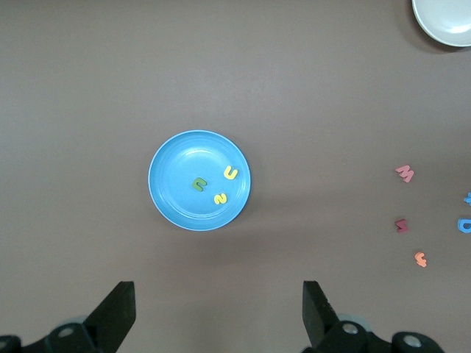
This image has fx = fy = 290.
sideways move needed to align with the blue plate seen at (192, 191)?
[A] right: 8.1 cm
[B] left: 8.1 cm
[B] left: 8.1 cm
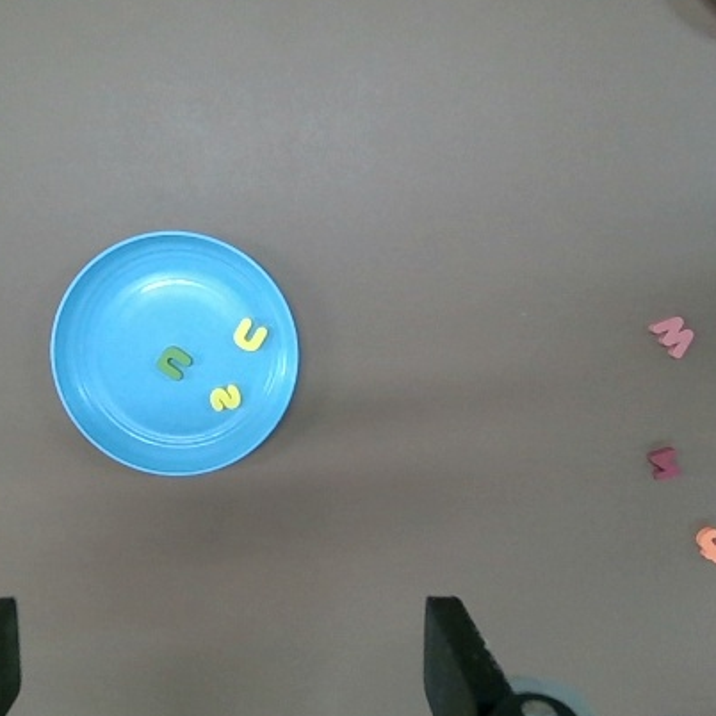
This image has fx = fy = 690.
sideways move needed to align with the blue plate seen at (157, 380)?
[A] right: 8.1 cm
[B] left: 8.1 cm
[B] left: 8.1 cm
